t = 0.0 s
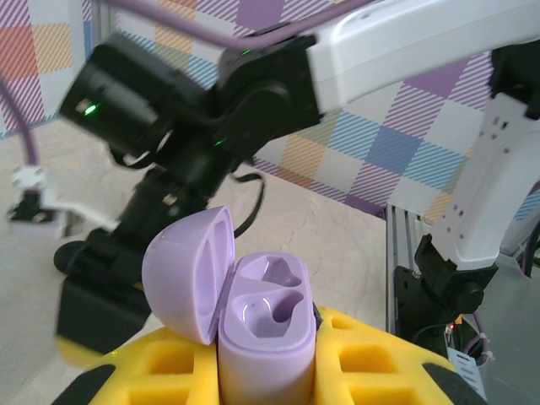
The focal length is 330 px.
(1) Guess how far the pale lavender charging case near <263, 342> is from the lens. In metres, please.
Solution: 0.061 m.
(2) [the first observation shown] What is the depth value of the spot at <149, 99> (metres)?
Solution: 0.218 m.
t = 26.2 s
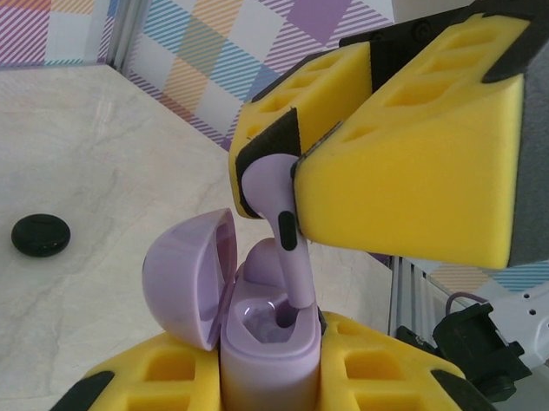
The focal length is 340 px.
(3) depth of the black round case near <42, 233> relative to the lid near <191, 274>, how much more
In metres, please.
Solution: 0.265 m.
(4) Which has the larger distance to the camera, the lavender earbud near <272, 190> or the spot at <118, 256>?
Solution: The spot at <118, 256>.
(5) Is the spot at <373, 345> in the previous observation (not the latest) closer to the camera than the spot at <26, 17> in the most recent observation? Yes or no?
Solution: Yes.
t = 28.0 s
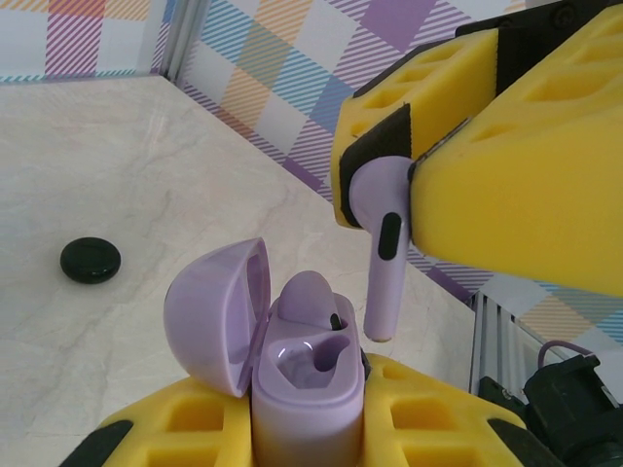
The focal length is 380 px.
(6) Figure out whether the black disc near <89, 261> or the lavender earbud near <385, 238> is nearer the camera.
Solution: The lavender earbud.
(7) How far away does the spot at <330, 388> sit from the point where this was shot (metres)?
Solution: 0.067 m.
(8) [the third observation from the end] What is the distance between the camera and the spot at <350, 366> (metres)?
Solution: 0.068 m.
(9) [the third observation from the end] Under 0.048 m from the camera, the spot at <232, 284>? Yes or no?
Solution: No.
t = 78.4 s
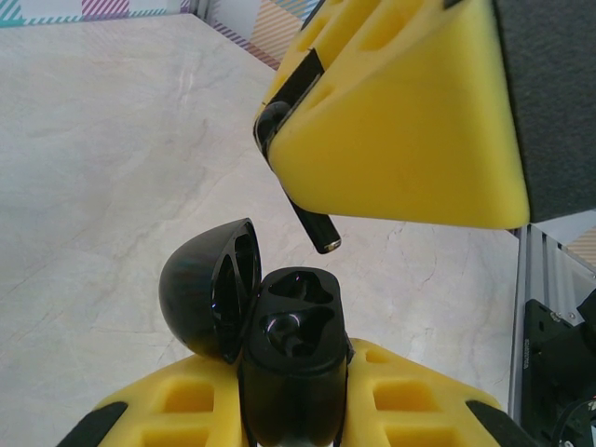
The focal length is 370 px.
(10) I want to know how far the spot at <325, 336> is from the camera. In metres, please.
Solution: 0.071 m.
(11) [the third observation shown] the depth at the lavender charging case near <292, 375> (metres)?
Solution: 0.075 m.
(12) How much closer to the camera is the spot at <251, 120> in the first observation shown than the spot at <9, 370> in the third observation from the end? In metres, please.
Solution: 0.040 m.
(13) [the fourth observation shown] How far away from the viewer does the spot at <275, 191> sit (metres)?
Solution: 0.433 m.
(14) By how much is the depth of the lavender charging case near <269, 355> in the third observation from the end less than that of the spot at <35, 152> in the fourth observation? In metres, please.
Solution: 0.278 m.
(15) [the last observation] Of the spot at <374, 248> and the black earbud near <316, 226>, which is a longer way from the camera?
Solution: The spot at <374, 248>.
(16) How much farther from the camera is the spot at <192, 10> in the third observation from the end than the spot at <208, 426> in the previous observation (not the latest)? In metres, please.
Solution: 0.598 m.
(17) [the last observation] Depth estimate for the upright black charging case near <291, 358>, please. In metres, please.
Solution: 0.064 m.
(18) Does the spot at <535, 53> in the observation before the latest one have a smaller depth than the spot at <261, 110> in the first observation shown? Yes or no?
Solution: Yes.
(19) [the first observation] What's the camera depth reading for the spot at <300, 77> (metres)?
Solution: 0.212 m.
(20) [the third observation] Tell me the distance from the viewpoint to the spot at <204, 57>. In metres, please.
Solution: 0.748 m.
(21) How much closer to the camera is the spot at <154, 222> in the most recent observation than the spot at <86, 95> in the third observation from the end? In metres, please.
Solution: 0.232 m.
